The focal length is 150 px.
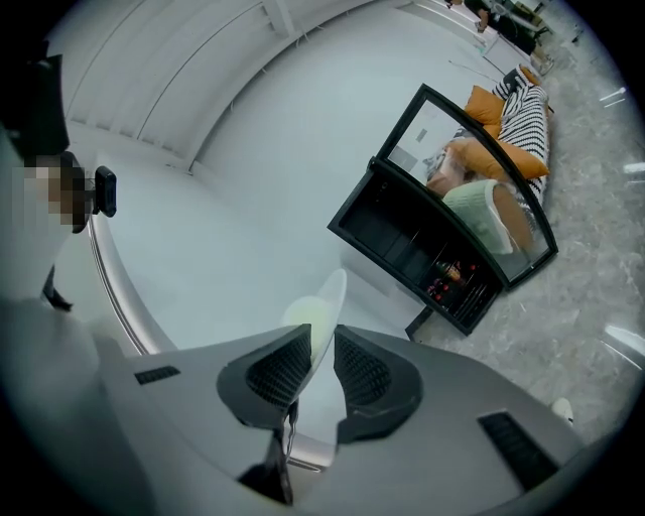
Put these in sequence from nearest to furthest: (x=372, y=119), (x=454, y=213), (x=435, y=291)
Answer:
(x=454, y=213)
(x=435, y=291)
(x=372, y=119)

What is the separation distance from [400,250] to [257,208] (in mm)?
1154

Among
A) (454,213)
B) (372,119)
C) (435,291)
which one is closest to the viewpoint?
(454,213)

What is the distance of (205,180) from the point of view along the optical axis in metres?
1.259

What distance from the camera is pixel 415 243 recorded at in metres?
0.894

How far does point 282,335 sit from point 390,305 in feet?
3.946

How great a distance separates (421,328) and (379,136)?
157.2 centimetres

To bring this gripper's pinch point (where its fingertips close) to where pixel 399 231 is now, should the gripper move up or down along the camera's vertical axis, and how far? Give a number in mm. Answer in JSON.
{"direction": "up", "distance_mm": 192}

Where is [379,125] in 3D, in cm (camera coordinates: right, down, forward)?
(47.5, -105.5, 100.2)

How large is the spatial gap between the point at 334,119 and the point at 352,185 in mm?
633

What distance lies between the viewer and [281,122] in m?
1.107

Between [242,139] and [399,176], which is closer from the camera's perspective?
[399,176]

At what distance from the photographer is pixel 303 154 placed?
1120 millimetres

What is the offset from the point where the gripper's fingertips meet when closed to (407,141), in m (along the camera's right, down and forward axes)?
(0.355, -0.506, 0.385)

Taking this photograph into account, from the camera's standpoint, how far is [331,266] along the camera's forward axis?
3.853 feet

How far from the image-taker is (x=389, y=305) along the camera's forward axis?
109.1 centimetres

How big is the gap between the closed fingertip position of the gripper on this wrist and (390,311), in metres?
1.195

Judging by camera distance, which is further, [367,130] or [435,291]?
[367,130]

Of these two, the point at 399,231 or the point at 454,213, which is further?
the point at 399,231

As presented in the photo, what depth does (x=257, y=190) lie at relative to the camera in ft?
3.947

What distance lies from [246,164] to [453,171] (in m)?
1.611

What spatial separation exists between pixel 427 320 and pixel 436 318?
0.086 m

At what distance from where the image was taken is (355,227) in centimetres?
94.9

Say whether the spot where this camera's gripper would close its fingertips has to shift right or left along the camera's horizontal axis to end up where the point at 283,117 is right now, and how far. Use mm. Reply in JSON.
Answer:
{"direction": "left", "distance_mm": 341}

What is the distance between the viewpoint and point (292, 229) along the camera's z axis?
47.00 inches

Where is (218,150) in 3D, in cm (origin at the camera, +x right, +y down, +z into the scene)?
(-106.5, -105.3, 121.7)

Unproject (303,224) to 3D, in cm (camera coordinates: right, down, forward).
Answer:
(-14.2, -22.6, 117.9)
